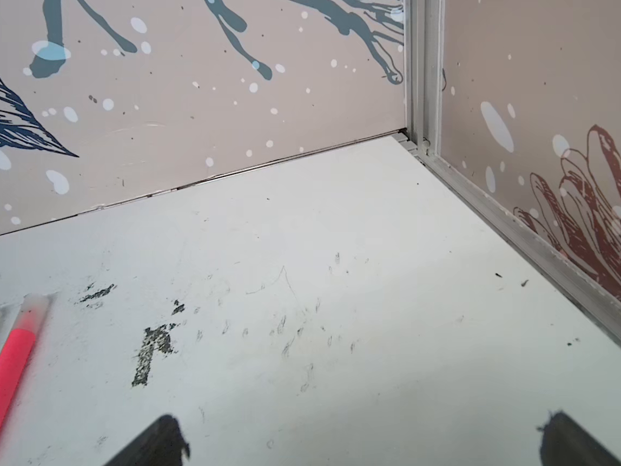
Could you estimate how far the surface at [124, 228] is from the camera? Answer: 0.406 meters
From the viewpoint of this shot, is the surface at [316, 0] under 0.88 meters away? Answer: yes
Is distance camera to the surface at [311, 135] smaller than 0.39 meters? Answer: no
